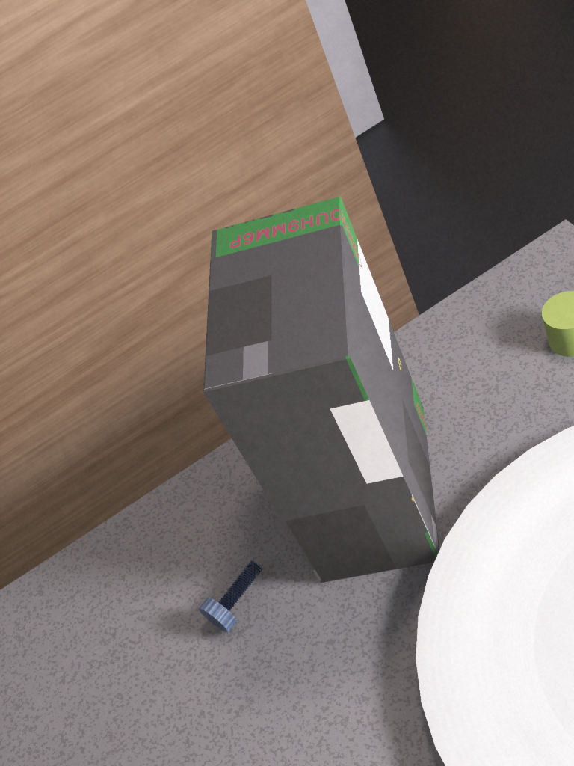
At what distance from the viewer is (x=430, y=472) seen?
0.587 meters

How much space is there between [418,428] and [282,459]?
0.114 m

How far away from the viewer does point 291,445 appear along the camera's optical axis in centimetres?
48.3

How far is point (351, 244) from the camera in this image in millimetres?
505

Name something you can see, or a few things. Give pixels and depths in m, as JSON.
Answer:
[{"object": "bolt", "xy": [229, 599], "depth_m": 0.567}]

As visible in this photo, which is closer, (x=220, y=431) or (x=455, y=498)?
(x=455, y=498)

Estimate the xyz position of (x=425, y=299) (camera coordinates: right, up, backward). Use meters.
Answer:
(0.200, 0.120, -1.618)

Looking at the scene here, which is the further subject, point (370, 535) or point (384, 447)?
point (370, 535)

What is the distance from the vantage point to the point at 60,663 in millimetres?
591

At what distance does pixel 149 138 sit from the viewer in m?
0.920

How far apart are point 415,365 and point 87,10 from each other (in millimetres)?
397

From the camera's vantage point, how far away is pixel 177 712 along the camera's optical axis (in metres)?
0.550

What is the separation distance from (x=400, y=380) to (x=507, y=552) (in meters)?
0.098

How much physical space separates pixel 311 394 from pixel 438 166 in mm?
1400

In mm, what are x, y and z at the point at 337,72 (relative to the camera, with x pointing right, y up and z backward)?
(81, 500, -1814)

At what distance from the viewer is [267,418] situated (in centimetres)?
46.9

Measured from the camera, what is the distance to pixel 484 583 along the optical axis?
52.7 cm

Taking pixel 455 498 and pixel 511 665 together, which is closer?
pixel 511 665
